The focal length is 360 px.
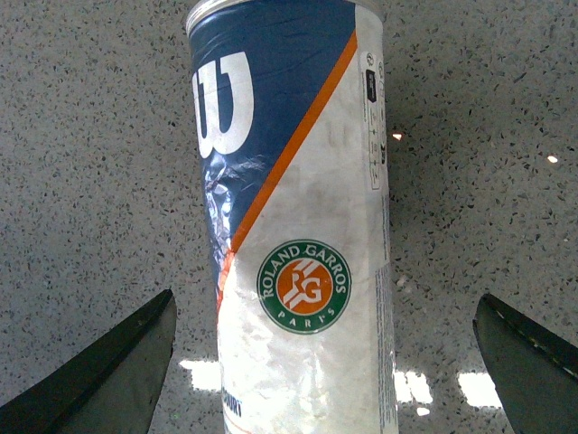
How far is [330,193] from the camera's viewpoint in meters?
0.098

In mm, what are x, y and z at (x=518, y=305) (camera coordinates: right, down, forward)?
(103, 38, 160)

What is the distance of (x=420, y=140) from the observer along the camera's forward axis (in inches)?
6.44

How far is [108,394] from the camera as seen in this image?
0.070 metres

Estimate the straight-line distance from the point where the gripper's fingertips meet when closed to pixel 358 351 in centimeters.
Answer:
2.0

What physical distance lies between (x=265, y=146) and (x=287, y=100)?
0.044 ft

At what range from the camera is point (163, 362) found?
0.093 meters

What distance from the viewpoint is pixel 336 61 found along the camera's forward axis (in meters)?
0.095

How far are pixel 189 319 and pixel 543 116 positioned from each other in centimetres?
19.9

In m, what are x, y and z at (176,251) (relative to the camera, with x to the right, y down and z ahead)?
(-0.063, 0.017, 0.200)

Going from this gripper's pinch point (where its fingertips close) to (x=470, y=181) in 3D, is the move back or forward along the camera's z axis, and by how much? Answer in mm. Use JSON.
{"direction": "forward", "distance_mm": 60}

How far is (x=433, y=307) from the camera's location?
16.9 centimetres

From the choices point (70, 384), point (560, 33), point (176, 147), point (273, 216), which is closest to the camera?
point (70, 384)

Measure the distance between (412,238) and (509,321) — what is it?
8.5 cm

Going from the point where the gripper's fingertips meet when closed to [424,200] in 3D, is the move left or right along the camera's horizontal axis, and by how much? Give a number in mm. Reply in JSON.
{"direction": "right", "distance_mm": 55}

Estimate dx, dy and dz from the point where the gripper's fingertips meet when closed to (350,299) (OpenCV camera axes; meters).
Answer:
(0.010, 0.000, 0.002)

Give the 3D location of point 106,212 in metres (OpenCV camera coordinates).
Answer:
(-0.107, -0.005, 0.209)

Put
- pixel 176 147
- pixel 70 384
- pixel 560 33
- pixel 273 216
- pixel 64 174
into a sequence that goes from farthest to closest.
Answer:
pixel 64 174 → pixel 176 147 → pixel 560 33 → pixel 273 216 → pixel 70 384

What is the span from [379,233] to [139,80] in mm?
163

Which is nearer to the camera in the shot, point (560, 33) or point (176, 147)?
point (560, 33)

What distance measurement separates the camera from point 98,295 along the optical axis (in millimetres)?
216

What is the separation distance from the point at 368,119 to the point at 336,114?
10 mm

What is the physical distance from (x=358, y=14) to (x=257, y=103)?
3.6 cm

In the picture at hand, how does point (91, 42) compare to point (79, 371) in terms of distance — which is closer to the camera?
point (79, 371)

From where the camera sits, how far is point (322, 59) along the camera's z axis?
9.4cm

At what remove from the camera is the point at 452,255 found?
0.165 metres

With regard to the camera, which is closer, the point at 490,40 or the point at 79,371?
the point at 79,371
